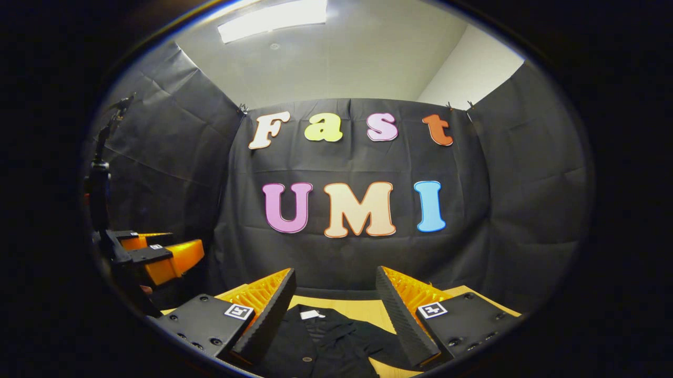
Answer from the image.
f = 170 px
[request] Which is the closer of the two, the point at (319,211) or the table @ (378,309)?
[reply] The table @ (378,309)
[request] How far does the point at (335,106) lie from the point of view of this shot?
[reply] 39.0 in
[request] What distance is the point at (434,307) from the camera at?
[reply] 2.5 in
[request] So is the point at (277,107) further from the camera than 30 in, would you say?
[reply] Yes
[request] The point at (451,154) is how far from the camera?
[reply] 32.1 in
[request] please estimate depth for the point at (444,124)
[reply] 33.6 in
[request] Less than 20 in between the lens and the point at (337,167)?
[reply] No
